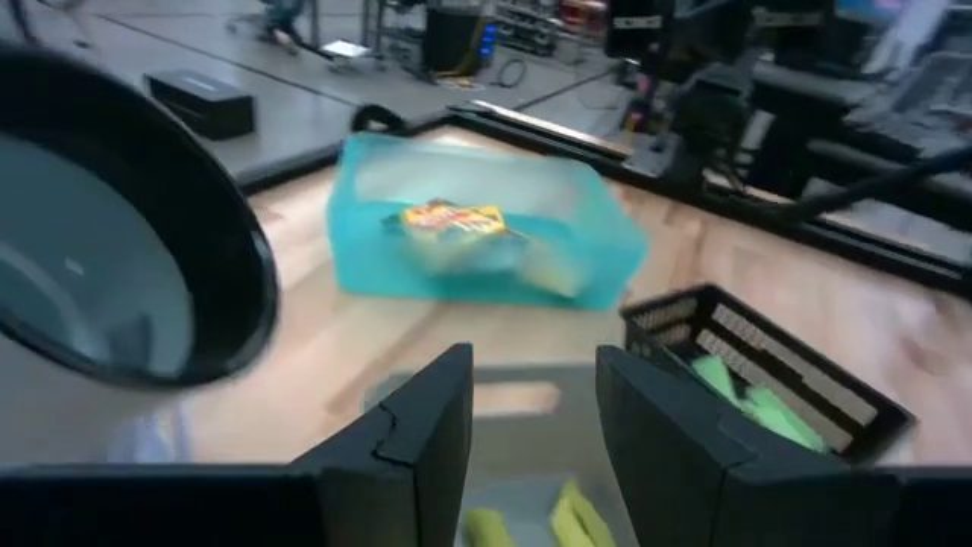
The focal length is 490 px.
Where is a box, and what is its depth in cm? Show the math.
Position in the image: (565, 263)
Edges: (328, 209), (646, 248)
Size in the image = √((646 - 328)² + (248 - 209)²) = 320 px
True size ≈ 24.4 cm
Distance from the camera = focal length · true size / size in the image = 490 · 24.4 / 320 = 37.4 cm
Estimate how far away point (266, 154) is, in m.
2.51
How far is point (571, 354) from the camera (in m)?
0.37
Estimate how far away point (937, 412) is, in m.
0.39
